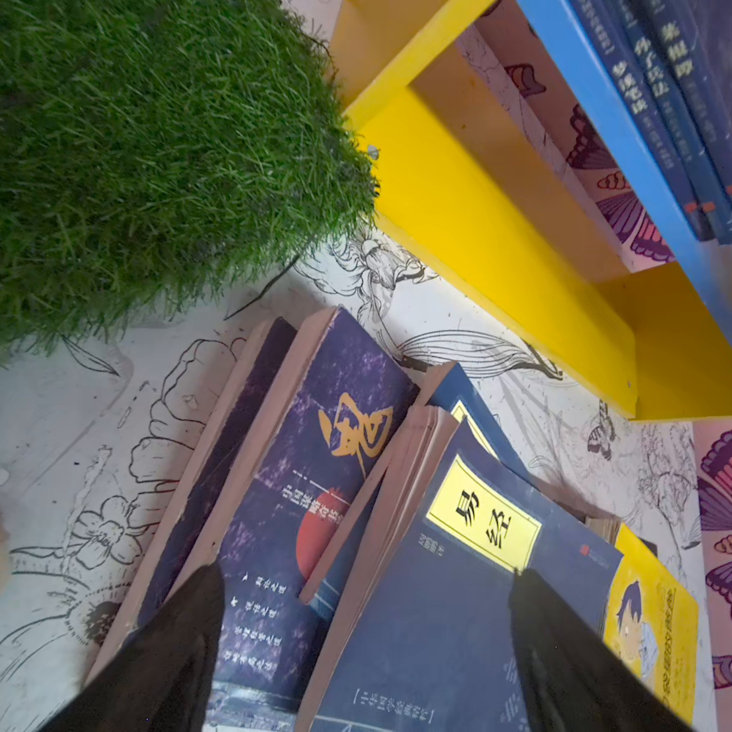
- How far past the fingertips, in the pointing direction, is the top navy book at <468, 602> (mm)? Number only.
= 70
- Tell me the sideways distance I'd have to cover to line up with the top navy book at <468, 602>. In mm, please.
= right by 53
